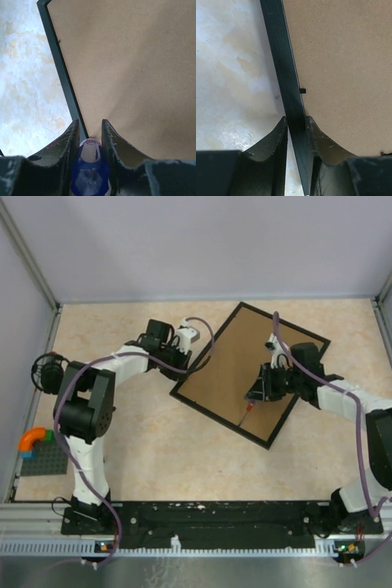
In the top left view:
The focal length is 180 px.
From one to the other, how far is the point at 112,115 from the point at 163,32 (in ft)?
0.354

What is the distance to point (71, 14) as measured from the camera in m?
0.255

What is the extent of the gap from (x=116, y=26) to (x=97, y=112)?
11.0 cm

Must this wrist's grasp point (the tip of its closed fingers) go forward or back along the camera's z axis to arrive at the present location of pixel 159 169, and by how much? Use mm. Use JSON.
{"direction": "back", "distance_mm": 116}

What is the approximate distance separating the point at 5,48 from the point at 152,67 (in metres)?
0.319

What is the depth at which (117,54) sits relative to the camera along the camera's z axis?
0.212m

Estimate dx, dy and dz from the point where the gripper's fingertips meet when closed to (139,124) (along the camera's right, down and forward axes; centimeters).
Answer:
(5.1, 0.9, 5.0)

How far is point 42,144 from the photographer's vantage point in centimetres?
31.0

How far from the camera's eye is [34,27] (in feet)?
1.022

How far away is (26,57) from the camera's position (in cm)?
32.8

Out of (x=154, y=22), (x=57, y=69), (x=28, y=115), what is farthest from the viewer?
(x=28, y=115)

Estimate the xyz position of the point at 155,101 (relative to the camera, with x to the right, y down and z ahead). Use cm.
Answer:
(6.1, 0.4, 18.7)

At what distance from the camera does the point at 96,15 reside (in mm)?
229

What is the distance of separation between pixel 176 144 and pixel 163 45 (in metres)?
0.102

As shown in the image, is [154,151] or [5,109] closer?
[154,151]

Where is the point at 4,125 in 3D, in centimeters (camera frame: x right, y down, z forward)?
(-20.5, 6.0, 38.3)

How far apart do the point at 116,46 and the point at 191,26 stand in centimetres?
8.2

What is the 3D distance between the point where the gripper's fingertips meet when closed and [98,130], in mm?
87

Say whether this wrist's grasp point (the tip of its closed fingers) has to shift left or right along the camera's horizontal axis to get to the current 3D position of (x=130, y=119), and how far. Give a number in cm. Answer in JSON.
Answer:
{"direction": "right", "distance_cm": 4.2}

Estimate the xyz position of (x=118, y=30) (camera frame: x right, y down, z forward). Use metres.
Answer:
(0.024, -0.080, 0.212)

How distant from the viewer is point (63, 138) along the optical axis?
10.0 cm

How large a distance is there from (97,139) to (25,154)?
0.185 meters

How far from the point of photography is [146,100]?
0.193m

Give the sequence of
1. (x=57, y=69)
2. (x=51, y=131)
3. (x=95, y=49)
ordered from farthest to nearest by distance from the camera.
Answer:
(x=51, y=131) > (x=57, y=69) > (x=95, y=49)

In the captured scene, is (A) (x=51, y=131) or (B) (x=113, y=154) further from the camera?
(A) (x=51, y=131)

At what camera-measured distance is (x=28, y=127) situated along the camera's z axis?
1.091 feet

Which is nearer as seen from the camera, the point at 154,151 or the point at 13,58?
the point at 154,151
